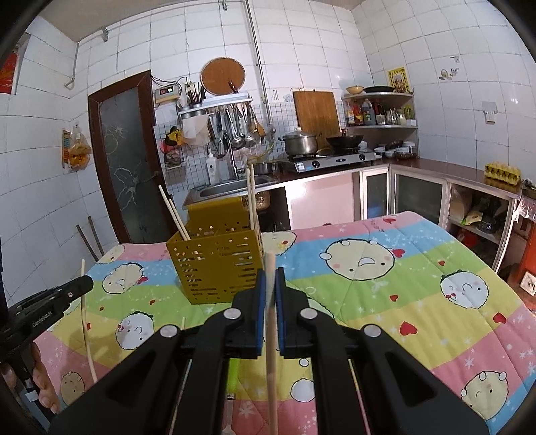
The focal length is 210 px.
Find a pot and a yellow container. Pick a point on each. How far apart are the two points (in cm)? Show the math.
Pot: pixel (300, 142), depth: about 135.4 cm
Yellow container: pixel (216, 265), depth: about 31.7 cm
Gap in the image plane: about 67.9 cm
Depth gap = 135.4 - 31.7 = 103.7 cm
Distance = sqrt(gap in the image plane^2 + depth gap^2) = sqrt(67.9^2 + 103.7^2) = 124.0 cm
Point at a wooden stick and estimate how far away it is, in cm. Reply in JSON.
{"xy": [268, 257], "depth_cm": 12.8}
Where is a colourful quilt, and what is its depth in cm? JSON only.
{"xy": [397, 272], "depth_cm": 30.9}
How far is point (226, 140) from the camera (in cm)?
149.4
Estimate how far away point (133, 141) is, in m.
1.351
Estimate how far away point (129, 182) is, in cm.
144.7
